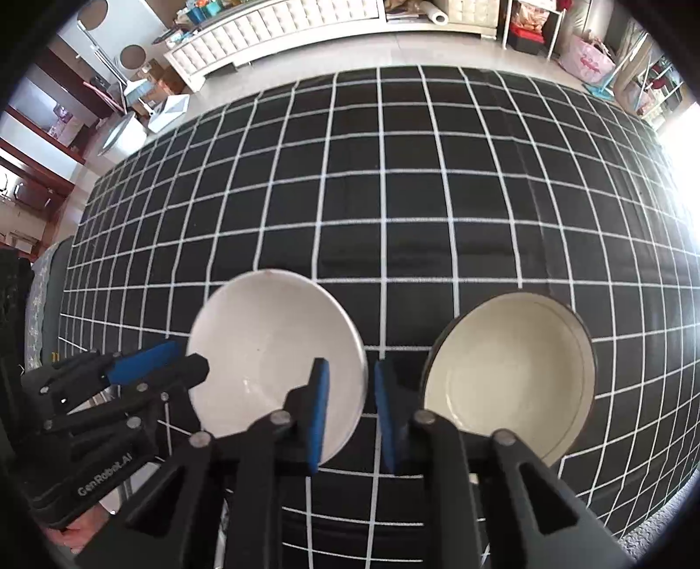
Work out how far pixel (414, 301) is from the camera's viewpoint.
approx. 0.18 m
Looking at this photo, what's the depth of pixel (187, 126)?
approx. 0.29 m
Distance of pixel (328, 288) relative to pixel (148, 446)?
approx. 0.16 m
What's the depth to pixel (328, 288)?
approx. 0.20 m
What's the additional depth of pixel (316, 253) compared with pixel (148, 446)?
approx. 0.14 m
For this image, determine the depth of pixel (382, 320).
approx. 0.18 m
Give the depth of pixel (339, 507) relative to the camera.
approx. 0.16 m
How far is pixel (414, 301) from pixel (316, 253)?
approx. 0.08 m
